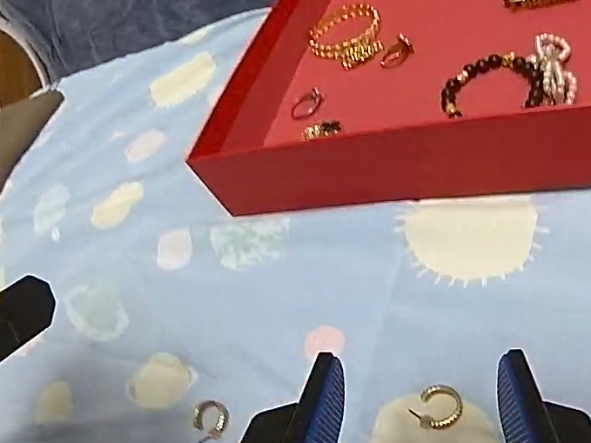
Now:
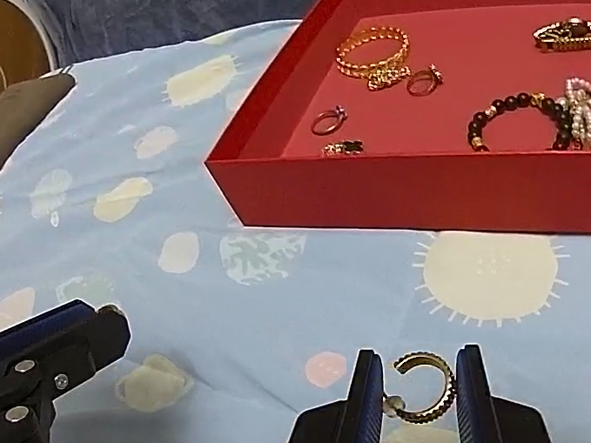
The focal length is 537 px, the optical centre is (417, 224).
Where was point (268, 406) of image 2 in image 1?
[271, 389]
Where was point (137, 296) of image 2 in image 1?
[139, 297]
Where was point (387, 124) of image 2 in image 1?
[363, 100]
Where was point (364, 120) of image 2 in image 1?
[340, 99]
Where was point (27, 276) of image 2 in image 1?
hidden
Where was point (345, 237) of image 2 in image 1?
[330, 216]
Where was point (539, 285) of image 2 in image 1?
[521, 239]
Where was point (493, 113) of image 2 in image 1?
[465, 78]
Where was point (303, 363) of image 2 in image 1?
[301, 341]
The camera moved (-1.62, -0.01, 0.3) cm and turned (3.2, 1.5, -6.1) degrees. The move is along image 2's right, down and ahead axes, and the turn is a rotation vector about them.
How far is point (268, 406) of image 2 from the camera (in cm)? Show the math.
In image 1: (271, 389)
Lens distortion: too large to triangulate
Depth by eye ≈ 21.4 cm
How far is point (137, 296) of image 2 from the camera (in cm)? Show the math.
In image 1: (139, 297)
Lens distortion: too large to triangulate
Depth by eye ≈ 27.0 cm
